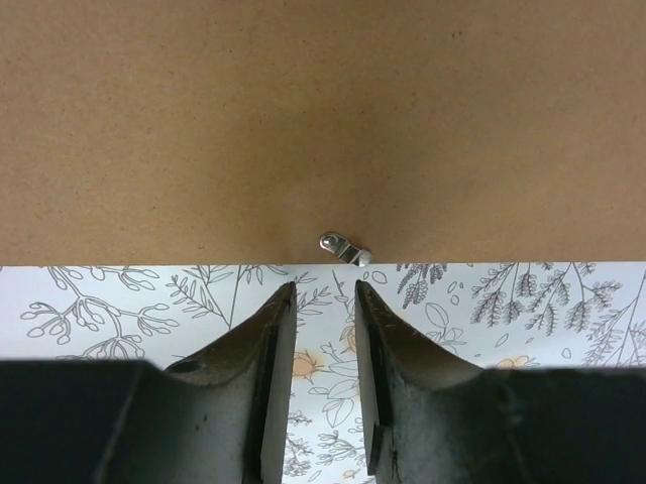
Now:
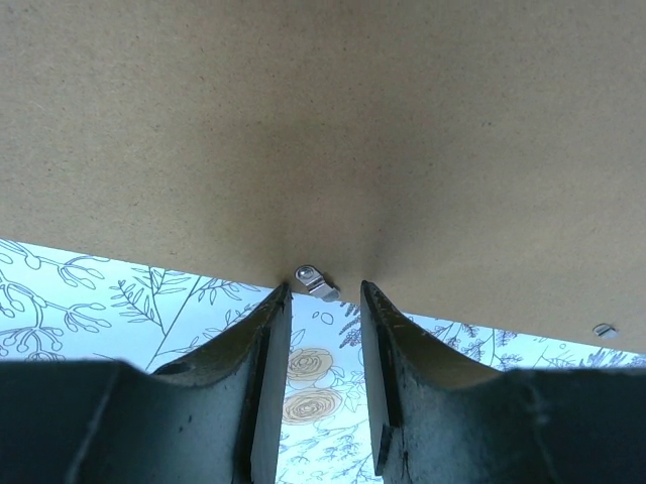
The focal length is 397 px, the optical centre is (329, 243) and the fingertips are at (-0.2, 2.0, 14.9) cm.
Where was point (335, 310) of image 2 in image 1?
[383, 267]
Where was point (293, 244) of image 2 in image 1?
[307, 213]
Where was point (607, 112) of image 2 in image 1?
out of view
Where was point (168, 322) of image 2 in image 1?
[227, 310]
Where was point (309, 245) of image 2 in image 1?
[323, 210]
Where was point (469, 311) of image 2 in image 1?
[521, 246]
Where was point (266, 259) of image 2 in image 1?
[287, 234]
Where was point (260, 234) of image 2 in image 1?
[272, 209]
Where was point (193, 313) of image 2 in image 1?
[247, 296]
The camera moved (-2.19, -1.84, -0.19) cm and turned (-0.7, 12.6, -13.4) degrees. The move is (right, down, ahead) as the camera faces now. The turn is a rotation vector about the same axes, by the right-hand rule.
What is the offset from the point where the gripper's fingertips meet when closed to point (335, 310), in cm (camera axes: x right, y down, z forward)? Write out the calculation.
In image 1: (383, 267)
Lens distortion: small
Corrected for the turn = (383, 267) rotated by (0.7, -12.6, 13.4) degrees = (290, 264)
Shift in y = 264 - 310 = -46 px
Pixels from centre = 264 - 243 = 21 px
Depth = (focal length · move down - pixels from centre · move ahead) / shift = (397 · (-1.84) - 21 · (-0.19)) / (-46) = (-730.48 - (-3.99)) / (-46) = -726.49 / (-46) = 15.8 cm
Right of the camera = (x - centre x) · depth / focal length = (335 - 329) · 15.8 / 397 = 0.2 cm
Down from the camera = (y - centre y) · depth / focal length = (310 - 243) · 15.8 / 397 = 2.7 cm
Offset = (right, down, depth) - fingertips = (0.2, 2.7, 15.8) - (-0.2, 2.0, 14.9) = (0.4, 0.7, 0.9) cm
Between the fingers? maybe
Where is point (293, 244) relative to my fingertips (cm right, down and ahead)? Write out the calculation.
In image 1: (307, 213)
Lens distortion: small
Corrected for the turn = (307, 213) rotated by (0.7, -12.6, 13.4) degrees = (226, 192)
Shift in x = 226 - 293 = -67 px
Pixels from centre = 226 - 329 = -103 px
Depth = (focal length · move right - pixels from centre · move ahead) / shift = (397 · (-2.19) - (-103) · (-0.19)) / (-67) = (-869.43 - 19.57) / (-67) = -889 / (-67) = 13.3 cm
Right of the camera = (x - centre x) · depth / focal length = (293 - 329) · 13.3 / 397 = -1.2 cm
Down from the camera = (y - centre y) · depth / focal length = (244 - 243) · 13.3 / 397 = 0.0 cm
Offset = (right, down, depth) - fingertips = (-1.2, 0.0, 13.3) - (-0.2, 2.0, 14.9) = (-1.0, -2.0, -1.6) cm
Between the fingers? no
